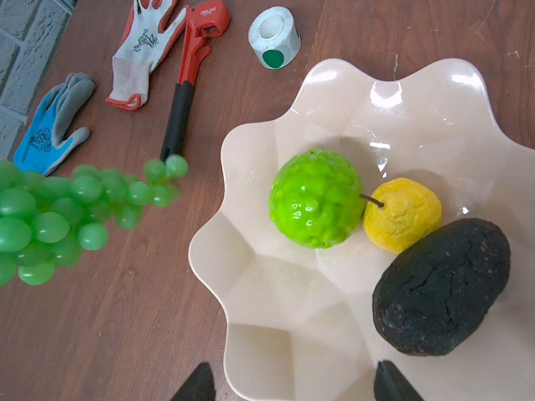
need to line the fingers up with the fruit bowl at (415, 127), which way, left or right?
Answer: I'd say right.
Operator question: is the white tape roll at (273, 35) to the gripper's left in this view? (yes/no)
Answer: Yes.
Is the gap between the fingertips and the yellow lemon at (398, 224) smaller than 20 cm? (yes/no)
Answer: Yes.
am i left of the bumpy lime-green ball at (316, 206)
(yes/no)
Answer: Yes.
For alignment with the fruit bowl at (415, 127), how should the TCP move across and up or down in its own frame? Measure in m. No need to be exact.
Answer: To center the fruit bowl at (415, 127) on the tool axis, the gripper moves 0.10 m to the right and 0.05 m up.
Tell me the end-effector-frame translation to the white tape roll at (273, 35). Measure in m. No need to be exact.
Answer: The gripper should go 0.02 m to the left, 0.12 m up and 0.30 m forward.
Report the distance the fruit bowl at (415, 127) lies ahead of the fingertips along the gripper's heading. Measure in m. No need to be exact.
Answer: 0.16 m.
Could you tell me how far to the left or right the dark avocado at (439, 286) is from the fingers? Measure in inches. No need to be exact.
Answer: Estimate: 3 in to the right.
